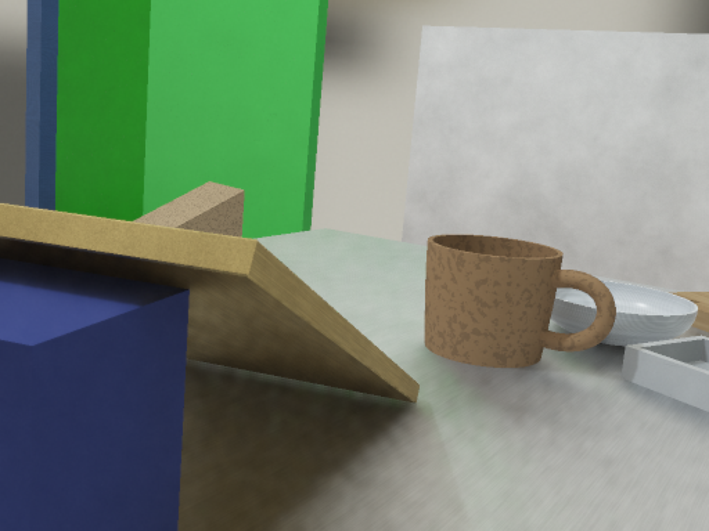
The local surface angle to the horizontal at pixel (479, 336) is 85 deg.
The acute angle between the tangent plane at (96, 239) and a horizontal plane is 64 deg.
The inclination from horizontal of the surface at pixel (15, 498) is 90 deg.
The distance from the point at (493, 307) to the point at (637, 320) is 10.4 centimetres.
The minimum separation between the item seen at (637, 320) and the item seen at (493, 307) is 2.3 centimetres.
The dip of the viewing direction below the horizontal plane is 11 deg.
